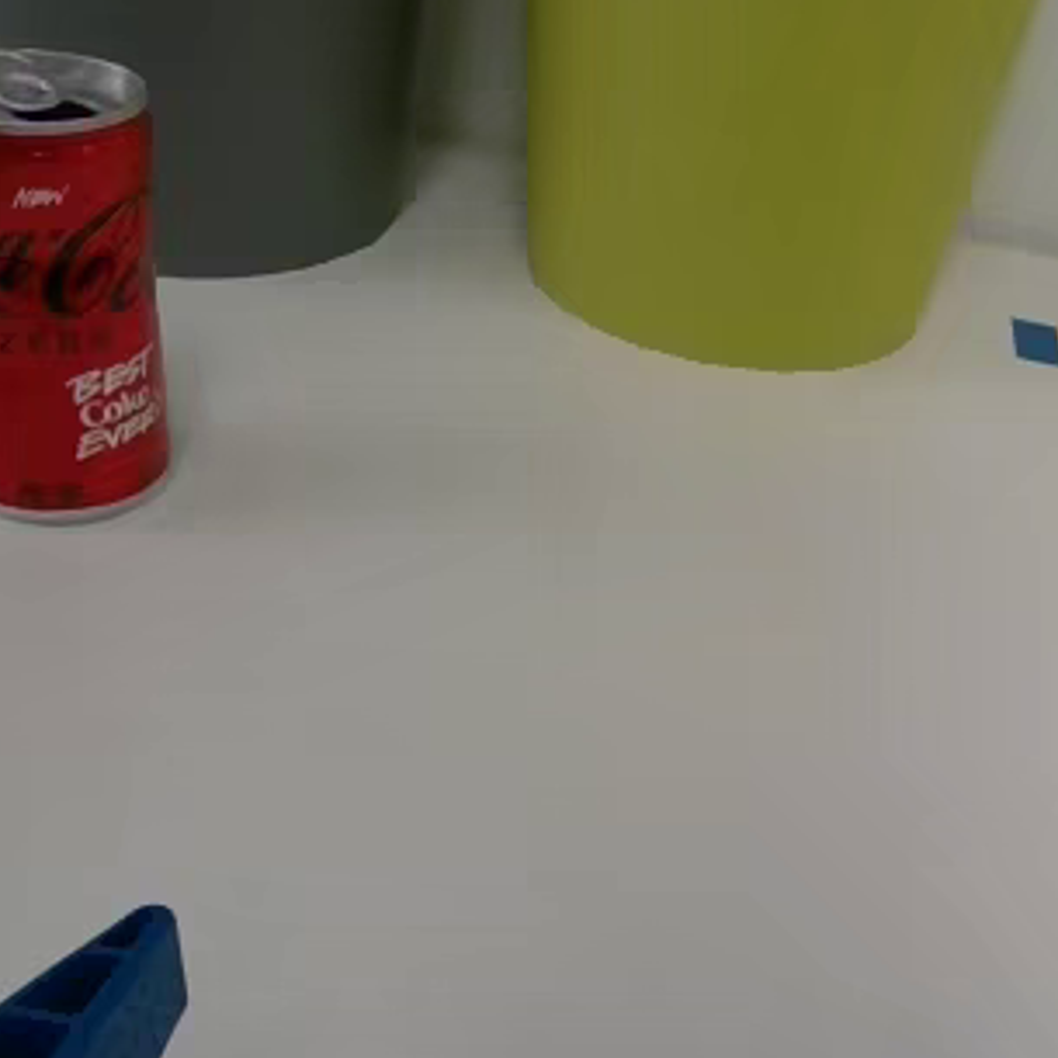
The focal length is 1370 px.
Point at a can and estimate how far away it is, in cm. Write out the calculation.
Pixel: (32, 206)
Endpoints: (16, 50), (75, 518)
Apparent size = sqrt((75 - 16)**2 + (518 - 50)**2) = 472 px
True size ~ 11.2 cm
Distance = focal length * true size / apparent size = 1370 * 11.2 / 472 = 32.5 cm
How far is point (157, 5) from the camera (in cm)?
41.6
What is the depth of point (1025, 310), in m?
0.56
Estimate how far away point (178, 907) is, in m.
0.26
